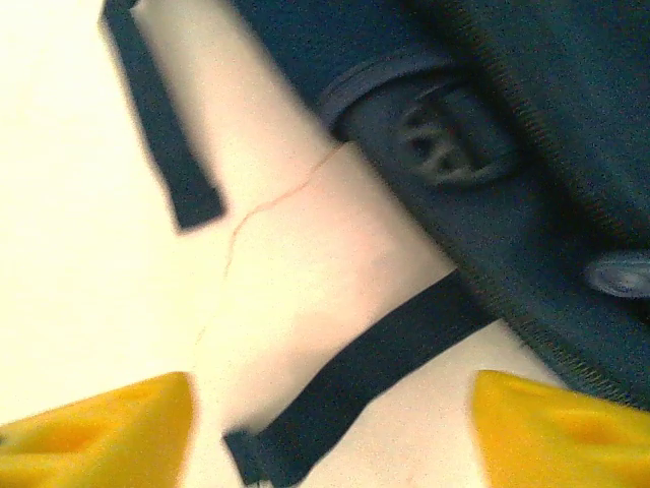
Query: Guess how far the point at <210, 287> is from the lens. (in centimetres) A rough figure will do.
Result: 18
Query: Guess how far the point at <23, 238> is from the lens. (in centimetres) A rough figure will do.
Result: 20
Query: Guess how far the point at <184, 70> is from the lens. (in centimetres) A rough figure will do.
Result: 19
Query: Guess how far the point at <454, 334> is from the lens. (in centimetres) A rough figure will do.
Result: 16
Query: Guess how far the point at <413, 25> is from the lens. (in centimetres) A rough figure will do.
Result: 11
